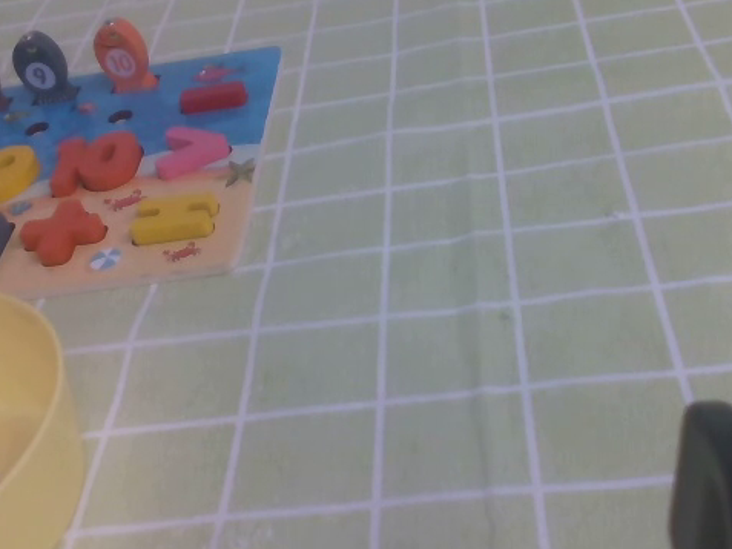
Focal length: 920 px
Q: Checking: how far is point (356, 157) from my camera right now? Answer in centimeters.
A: 43.5 cm
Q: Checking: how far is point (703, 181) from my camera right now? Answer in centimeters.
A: 36.4 cm
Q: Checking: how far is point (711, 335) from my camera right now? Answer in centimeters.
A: 30.4 cm
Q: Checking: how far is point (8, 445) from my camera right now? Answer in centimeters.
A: 34.2 cm
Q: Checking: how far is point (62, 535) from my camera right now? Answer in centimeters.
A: 30.5 cm
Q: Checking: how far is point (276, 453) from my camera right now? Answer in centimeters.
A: 31.2 cm
